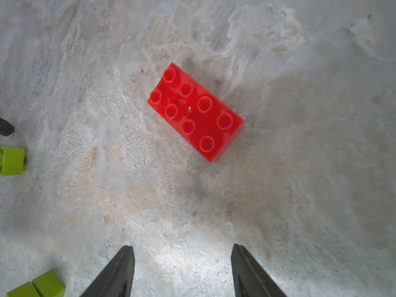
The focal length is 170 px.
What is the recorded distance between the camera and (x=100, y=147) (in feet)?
0.521

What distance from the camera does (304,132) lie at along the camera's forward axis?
0.110m

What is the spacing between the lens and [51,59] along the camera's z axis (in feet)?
0.609

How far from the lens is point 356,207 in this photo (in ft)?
0.334

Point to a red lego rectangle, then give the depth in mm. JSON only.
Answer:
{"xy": [195, 111], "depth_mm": 111}

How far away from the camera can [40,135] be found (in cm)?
18.9

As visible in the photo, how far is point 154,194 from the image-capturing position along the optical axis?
5.49 inches

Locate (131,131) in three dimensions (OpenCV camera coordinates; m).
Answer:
(-0.062, -0.014, 0.149)

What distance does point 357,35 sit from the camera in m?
0.106

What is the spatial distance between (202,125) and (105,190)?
0.117 m

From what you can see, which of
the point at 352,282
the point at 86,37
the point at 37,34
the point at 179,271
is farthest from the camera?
the point at 37,34

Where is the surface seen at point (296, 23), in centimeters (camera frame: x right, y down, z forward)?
(6.0, -7.2, 11.4)

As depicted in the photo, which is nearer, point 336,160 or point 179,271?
point 336,160

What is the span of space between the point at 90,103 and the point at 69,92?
3.6cm

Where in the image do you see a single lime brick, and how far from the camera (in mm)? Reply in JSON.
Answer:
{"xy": [7, 159], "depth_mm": 178}

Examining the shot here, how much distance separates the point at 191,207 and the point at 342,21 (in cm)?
14.2

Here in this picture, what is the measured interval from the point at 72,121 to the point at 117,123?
6.4 cm

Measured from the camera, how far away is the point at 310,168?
109 millimetres

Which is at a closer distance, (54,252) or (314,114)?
(314,114)
